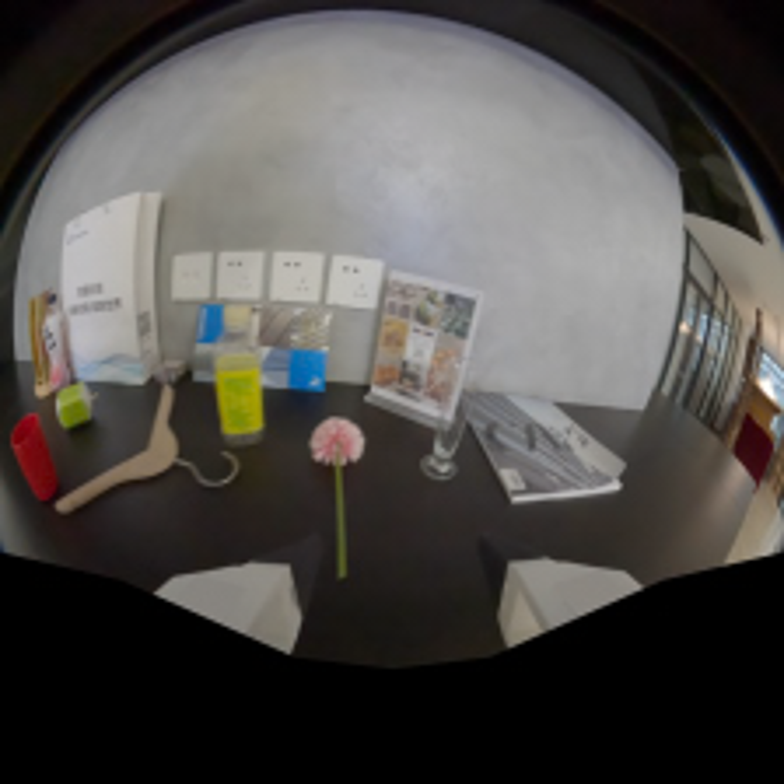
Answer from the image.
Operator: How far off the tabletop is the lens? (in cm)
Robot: The camera is at 24.1 centimeters.
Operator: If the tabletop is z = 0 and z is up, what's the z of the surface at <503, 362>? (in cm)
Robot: Its height is 7.5 centimeters.
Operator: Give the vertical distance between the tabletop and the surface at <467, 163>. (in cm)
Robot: Its height is 44.4 centimeters.
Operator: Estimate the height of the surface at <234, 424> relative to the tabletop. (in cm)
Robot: It's 3.5 centimeters up.
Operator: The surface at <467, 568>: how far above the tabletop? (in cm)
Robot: Its height is 0.0 centimeters.
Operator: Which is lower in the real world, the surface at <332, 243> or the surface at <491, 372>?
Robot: It's the surface at <491, 372>.
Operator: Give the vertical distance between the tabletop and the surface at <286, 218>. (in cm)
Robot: Its height is 28.6 centimeters.
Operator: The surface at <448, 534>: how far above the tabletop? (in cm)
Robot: Its height is 0.0 centimeters.
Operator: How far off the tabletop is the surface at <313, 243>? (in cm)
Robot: Its height is 24.6 centimeters.
